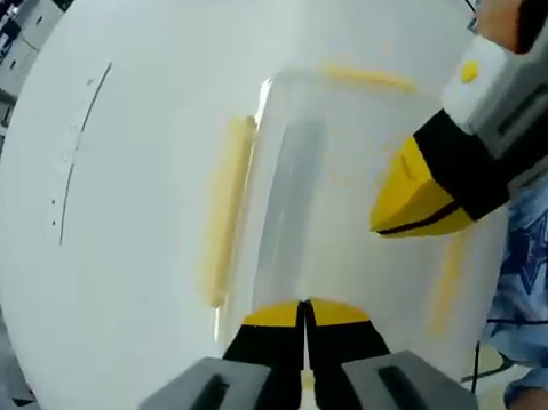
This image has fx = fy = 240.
Say the depth of pixel (421,185). Reply in plain English. -> Pixel (421,185) appears at a camera distance of 3 inches.
How far from pixel (126,47) is pixel (311,270)? Reply in plain English. -> The segment joining pixel (311,270) and pixel (126,47) has a length of 16 inches.
Work out how far pixel (421,185) is from pixel (357,117). Reply in plain English. -> The segment joining pixel (421,185) and pixel (357,117) has a length of 6 inches.
Tell me how far into the scene pixel (357,117) sits, measured from the camera. Reply in plain English. -> The camera is separated from pixel (357,117) by 8 inches.
How far is it from pixel (213,126) over to pixel (499,215)? Reply in plain English. -> Pixel (213,126) and pixel (499,215) sit about 12 inches from each other.
Can you tell if pixel (213,126) is closer to the camera than pixel (126,47)? Return a boolean. -> true
Could you estimate how far pixel (311,270) is from the camera? Reply in plain English. -> Pixel (311,270) has a depth from the camera of 8 inches.
